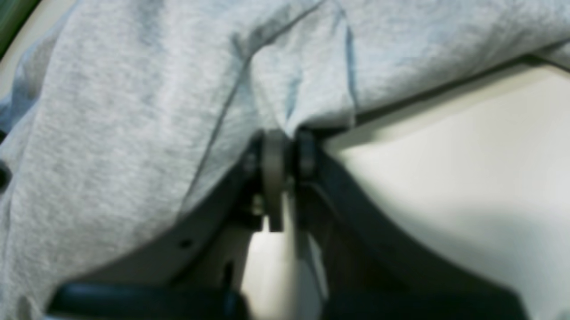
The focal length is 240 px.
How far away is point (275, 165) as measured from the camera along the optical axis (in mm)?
90

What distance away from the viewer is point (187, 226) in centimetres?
6.4

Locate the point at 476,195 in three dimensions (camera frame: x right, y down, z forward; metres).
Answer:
(0.087, 0.016, 0.110)

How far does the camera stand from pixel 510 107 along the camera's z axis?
11.2cm

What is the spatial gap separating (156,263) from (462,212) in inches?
4.85

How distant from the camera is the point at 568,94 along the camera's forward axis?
0.348 ft

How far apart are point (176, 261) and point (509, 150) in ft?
0.46

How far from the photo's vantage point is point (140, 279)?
0.157ft

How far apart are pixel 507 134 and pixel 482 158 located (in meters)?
0.02

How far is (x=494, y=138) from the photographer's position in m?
0.11

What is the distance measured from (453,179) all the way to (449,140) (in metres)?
0.02

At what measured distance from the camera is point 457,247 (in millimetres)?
109

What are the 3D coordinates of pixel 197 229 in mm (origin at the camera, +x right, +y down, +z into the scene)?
(-23, 18, 63)

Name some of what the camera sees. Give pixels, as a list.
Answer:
- t-shirt (116, 102)

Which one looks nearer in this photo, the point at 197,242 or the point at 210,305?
the point at 210,305

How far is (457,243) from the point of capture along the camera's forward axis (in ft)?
0.36
